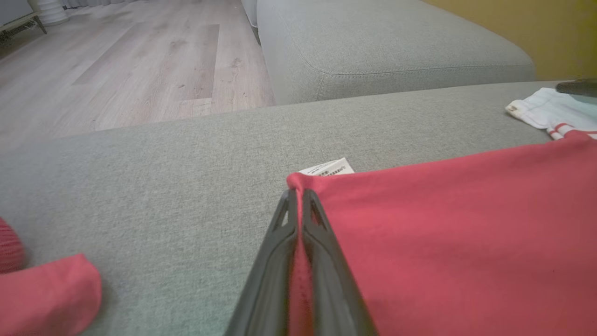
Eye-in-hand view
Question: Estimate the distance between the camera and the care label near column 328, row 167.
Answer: 0.165 m

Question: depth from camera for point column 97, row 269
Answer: 0.110 m

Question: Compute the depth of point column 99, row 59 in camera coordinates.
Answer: 1.313 m

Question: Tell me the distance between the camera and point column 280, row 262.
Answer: 0.069 m

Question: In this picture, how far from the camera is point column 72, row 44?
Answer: 1.522 m

